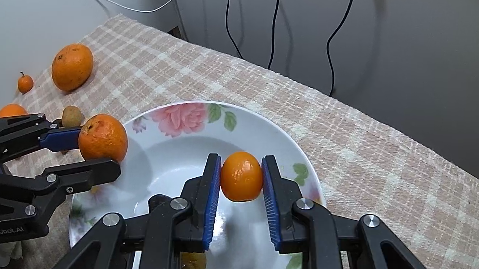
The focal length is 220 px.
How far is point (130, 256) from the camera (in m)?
0.06
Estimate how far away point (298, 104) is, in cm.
20.6
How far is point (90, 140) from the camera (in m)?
0.12
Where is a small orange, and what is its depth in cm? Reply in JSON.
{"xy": [241, 176], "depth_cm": 10.8}
